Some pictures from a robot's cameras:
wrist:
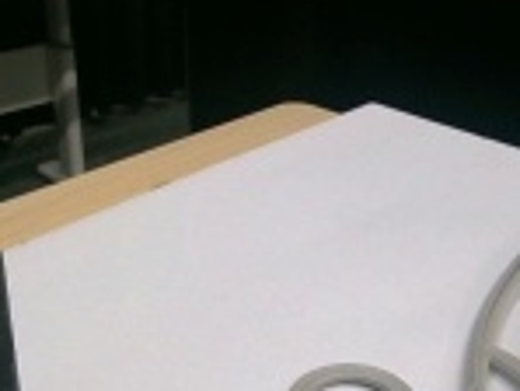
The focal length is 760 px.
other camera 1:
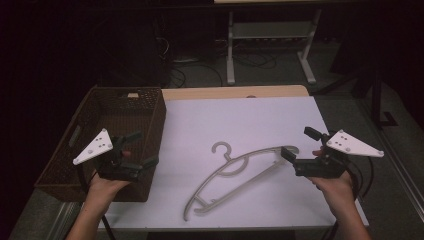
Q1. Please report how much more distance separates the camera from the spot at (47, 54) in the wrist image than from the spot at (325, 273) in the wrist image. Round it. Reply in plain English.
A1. About 1.5 meters further away.

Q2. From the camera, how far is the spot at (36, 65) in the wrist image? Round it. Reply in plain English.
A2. It's about 2.0 meters away.

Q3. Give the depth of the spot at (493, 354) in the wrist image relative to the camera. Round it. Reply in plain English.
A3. 0.4 meters, roughly.

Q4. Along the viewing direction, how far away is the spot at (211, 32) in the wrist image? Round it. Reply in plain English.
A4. It's roughly 1.7 meters from the lens.

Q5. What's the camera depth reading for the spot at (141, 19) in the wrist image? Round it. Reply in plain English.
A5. Roughly 2.7 meters.

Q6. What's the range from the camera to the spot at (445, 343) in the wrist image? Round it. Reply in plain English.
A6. It's about 0.4 meters away.

